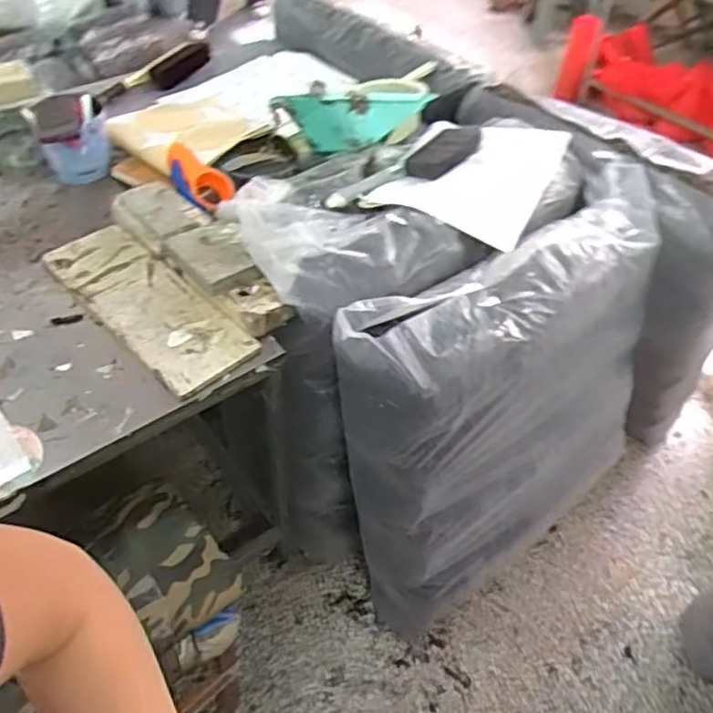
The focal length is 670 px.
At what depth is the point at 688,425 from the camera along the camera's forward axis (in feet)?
6.697

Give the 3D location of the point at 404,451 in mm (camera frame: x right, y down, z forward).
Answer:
(79, 158, 1112)

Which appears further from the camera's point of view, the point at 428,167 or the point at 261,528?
the point at 261,528

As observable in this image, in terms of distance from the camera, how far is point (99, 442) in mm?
969

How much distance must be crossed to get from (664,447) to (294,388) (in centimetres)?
120.1

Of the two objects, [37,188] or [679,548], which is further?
[679,548]

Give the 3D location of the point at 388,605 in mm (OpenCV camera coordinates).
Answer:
(75, 575, 1547)

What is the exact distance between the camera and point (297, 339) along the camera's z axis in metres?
1.163

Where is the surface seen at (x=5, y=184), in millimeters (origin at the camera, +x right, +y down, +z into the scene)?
(-740, -363, 1414)

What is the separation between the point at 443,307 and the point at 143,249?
0.571 m

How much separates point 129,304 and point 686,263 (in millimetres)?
1050

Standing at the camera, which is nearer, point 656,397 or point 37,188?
point 37,188

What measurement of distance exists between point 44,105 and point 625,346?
136.6 centimetres

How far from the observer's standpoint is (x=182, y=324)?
3.665 ft

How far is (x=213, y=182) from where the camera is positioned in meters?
1.365

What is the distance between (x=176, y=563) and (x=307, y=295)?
1.552ft

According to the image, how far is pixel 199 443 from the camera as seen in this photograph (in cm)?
183.7

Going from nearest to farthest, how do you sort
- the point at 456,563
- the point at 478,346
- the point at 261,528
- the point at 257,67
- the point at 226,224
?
the point at 478,346
the point at 226,224
the point at 456,563
the point at 261,528
the point at 257,67

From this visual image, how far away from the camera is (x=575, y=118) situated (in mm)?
1538

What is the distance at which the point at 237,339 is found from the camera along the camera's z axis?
1121 mm

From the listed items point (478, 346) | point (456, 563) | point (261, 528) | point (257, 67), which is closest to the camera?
point (478, 346)

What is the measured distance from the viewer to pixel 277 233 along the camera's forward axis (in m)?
1.157

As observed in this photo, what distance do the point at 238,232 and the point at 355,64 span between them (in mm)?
874
